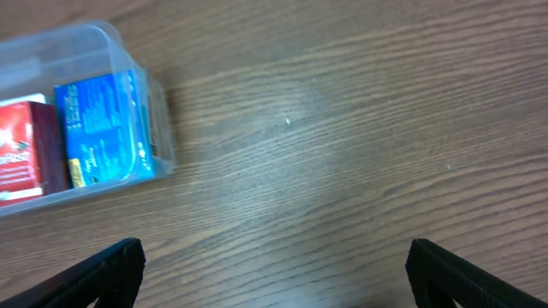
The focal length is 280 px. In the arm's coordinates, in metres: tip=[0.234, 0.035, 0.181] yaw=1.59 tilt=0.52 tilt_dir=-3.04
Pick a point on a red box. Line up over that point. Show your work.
Red box: at (32, 169)
Spot straight below the gripper: (280, 202)
Error right in the picture: about -0.208 m
Error up in the picture: about 0.030 m
Picture right, in the arm's axes = (cos(yaw), sin(yaw)) = (cos(1.59), sin(1.59)) = (-0.019, 1.000)
Picture up, in the arm's axes = (-sin(yaw), cos(yaw)) = (-1.000, -0.019)
Move = error right * picture right + error up * picture up = -0.208 * (-0.019, 1.000) + 0.030 * (-1.000, -0.019) = (-0.026, -0.209) m
Goal = tip + move = (0.234, 0.035) + (-0.026, -0.209) = (0.208, -0.174) m
Distance to move = sqrt((-0.026)^2 + (-0.209)^2) = 0.211 m
Lined up already (within 0.02 m)? 0.211 >= 0.02, so no
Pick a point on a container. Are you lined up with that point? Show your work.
Container: at (67, 55)
Spot straight below the gripper: (280, 202)
Error right in the picture: about -0.189 m
Error up in the picture: about 0.132 m
Picture right, in the arm's axes = (cos(yaw), sin(yaw)) = (cos(1.59), sin(1.59)) = (-0.019, 1.000)
Picture up, in the arm's axes = (-sin(yaw), cos(yaw)) = (-1.000, -0.019)
Move = error right * picture right + error up * picture up = -0.189 * (-0.019, 1.000) + 0.132 * (-1.000, -0.019) = (-0.128, -0.192) m
Goal = tip + move = (0.234, 0.035) + (-0.128, -0.192) = (0.106, -0.157) m
Distance to move = sqrt((-0.128)^2 + (-0.192)^2) = 0.231 m
Lined up (within 0.02 m)? 0.231 >= 0.02, so no
